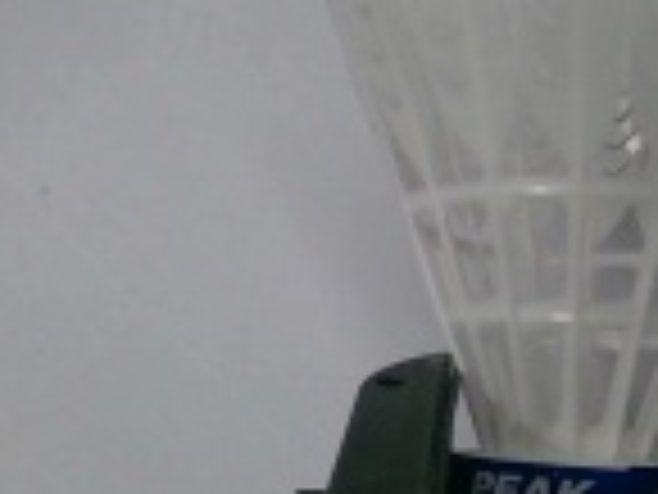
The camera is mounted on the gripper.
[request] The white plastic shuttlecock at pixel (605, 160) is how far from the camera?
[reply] 3.0 inches
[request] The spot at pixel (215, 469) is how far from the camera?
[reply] 5.8 inches
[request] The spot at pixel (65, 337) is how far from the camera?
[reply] 6.7 inches
